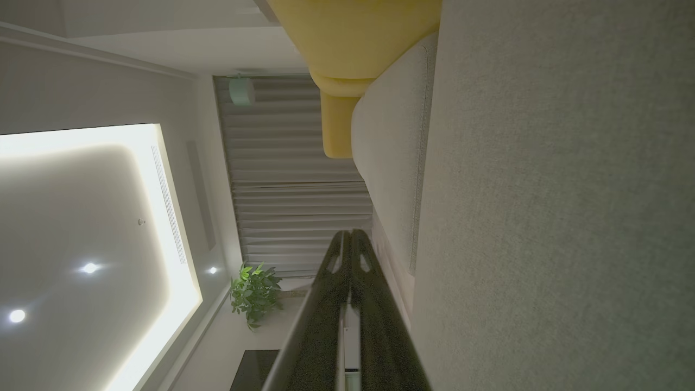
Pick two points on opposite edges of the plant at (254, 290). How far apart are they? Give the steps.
Real span ~ 68.4 cm
Opposite edges: (240, 272), (270, 310)
Span in the image = sqrt((270 - 240)**2 + (310 - 272)**2) = 48 px
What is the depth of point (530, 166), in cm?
16.5
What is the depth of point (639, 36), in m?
0.101
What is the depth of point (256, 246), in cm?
425.5
